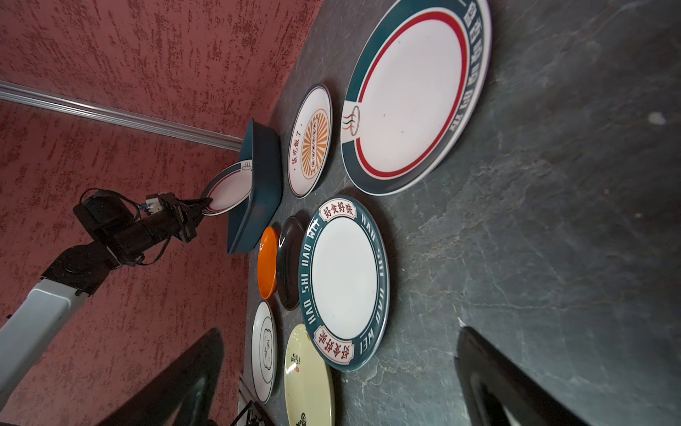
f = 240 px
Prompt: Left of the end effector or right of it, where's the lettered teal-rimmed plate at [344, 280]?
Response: Right

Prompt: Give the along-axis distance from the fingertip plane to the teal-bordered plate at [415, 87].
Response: 18.8 cm

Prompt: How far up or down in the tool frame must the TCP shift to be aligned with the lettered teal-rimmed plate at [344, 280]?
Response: Down: 11.9 cm

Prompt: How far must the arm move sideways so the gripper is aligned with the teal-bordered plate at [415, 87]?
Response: Right: 7.8 cm

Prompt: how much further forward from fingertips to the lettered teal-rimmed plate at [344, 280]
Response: 16.2 cm

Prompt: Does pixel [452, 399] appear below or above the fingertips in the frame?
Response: Below

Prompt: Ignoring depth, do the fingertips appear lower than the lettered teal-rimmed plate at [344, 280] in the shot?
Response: Yes

